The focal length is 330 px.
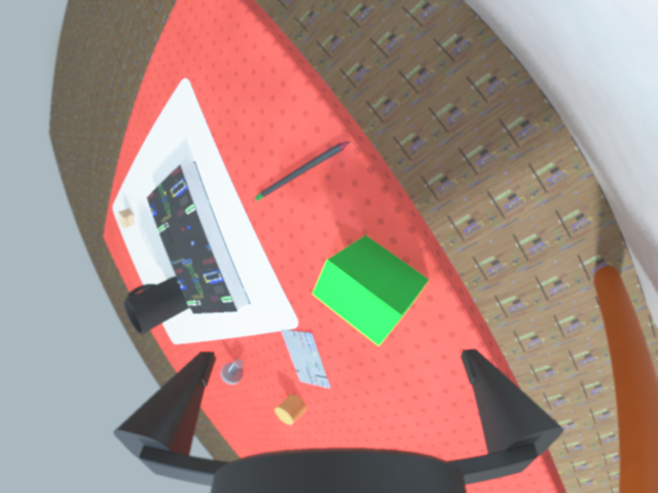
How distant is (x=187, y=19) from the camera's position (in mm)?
331

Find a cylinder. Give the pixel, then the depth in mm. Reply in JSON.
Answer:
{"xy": [291, 409], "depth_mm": 432}

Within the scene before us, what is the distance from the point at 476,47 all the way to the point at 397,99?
298mm

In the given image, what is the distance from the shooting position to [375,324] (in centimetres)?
24.1

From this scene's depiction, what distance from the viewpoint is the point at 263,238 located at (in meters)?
0.375

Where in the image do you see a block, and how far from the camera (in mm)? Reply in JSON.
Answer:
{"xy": [369, 288], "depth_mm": 237}

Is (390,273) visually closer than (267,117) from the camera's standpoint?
Yes

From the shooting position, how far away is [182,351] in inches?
26.64

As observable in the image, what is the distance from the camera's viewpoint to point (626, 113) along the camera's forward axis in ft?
0.618

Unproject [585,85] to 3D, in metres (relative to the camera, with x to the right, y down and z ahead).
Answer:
(0.295, -0.185, 0.266)

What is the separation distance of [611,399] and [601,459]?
0.379 metres

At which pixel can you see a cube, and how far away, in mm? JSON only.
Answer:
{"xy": [126, 218], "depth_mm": 573}

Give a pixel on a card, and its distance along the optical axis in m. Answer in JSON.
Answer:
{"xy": [305, 357], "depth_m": 0.404}

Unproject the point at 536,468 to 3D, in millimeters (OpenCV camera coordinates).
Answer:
(232, 250, 258)

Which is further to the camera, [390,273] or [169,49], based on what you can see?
[169,49]

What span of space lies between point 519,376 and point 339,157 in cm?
112.3

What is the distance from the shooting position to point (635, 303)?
0.680 meters

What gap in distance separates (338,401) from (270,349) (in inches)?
4.74

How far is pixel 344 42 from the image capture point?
96.0 cm

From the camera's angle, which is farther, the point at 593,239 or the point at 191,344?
the point at 593,239

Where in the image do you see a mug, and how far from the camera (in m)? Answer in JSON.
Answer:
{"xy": [154, 304], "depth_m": 0.489}

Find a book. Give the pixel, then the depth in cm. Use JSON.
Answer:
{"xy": [195, 243], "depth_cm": 42.0}

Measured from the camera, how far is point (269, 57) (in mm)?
285
